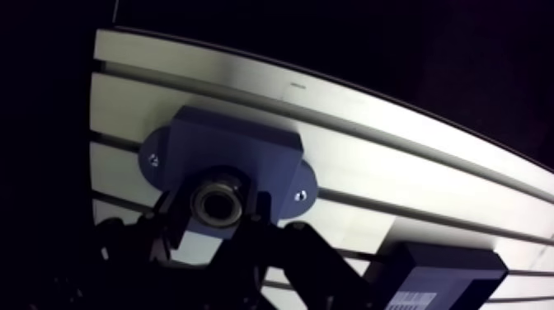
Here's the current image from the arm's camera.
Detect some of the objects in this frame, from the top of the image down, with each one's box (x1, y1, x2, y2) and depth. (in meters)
1. white slatted panel: [91, 31, 554, 310]; 0.185 m
2. blue mounting bracket: [138, 106, 318, 238]; 0.169 m

